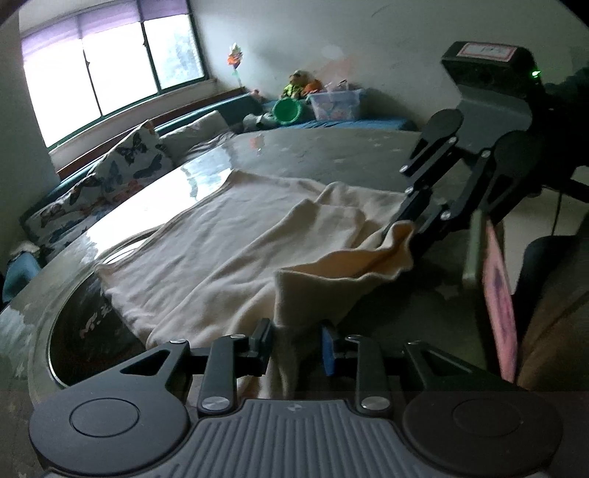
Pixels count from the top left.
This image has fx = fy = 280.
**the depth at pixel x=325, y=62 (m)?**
1.842 metres, roughly.

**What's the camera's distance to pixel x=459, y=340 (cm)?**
It's about 15.3 centimetres away.

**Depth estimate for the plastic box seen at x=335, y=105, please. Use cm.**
180.8 centimetres, roughly.

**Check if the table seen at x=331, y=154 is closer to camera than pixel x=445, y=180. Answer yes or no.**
No.

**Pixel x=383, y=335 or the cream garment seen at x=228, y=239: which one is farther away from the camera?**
I'd go with the cream garment seen at x=228, y=239.

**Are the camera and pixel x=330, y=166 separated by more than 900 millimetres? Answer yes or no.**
No.

